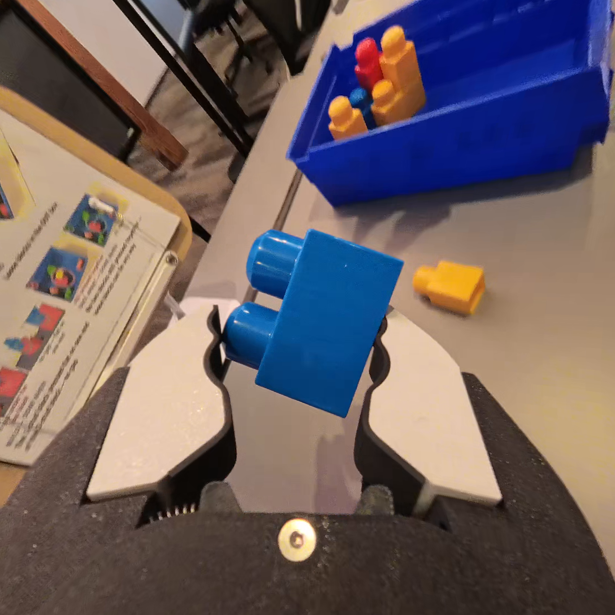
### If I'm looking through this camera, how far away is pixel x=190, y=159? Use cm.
The camera is separated from pixel x=190, y=159 by 280.5cm.

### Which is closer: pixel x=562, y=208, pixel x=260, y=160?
The nearer to the camera, of pixel x=562, y=208 and pixel x=260, y=160, is pixel x=562, y=208.

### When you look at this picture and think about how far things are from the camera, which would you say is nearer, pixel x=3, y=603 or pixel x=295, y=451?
Of pixel x=295, y=451 and pixel x=3, y=603, the one nearer the lens is pixel x=3, y=603.

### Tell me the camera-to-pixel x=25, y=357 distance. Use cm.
The range from the camera to pixel x=25, y=357 is 27.2cm.

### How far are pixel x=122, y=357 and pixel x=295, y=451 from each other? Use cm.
distance from pixel x=122, y=357 to pixel x=295, y=451 is roughly 20.1cm

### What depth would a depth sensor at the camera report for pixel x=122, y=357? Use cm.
From where the picture was taken, pixel x=122, y=357 is about 30.2cm away.

